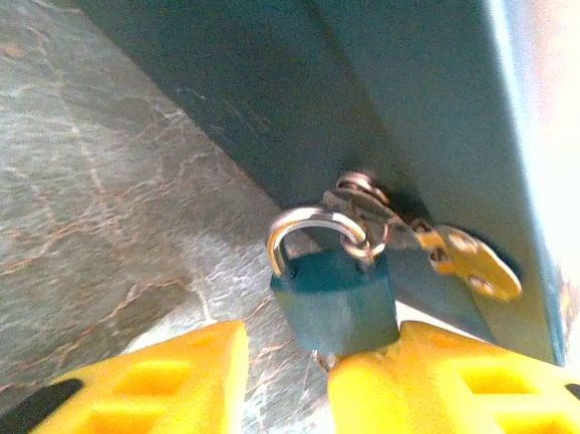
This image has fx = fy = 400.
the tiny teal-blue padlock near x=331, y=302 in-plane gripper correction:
Right: 0.002 m and up: 0.021 m.
